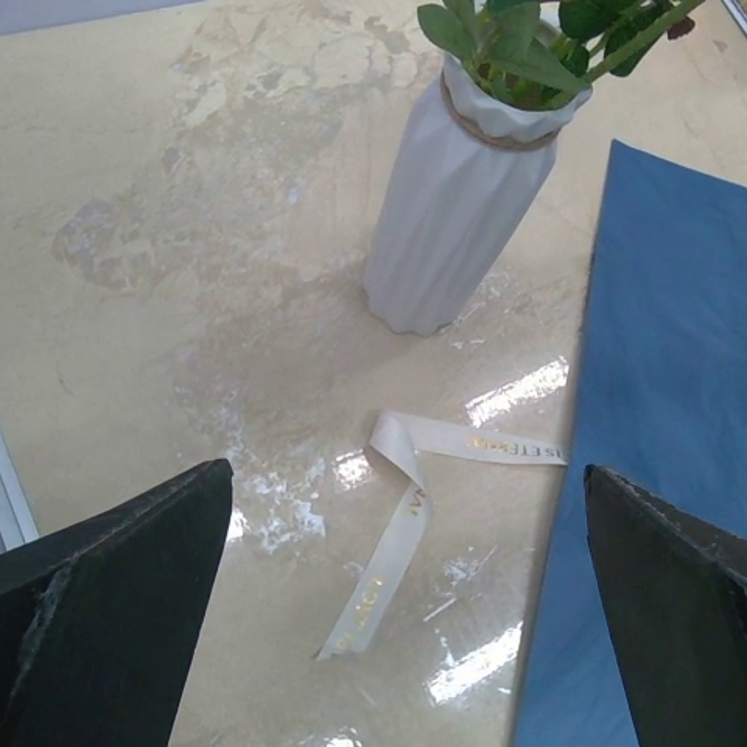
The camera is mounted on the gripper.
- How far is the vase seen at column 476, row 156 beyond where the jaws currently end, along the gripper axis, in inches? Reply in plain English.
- Along where the gripper points, the separation between its tips and the vase seen at column 476, row 156 is 7.0 inches.
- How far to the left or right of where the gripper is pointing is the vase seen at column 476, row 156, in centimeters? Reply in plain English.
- The TCP must translate sideways to align with the vase seen at column 476, row 156, by 2.6 centimeters right.
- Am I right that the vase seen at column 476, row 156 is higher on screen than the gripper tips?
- Yes.
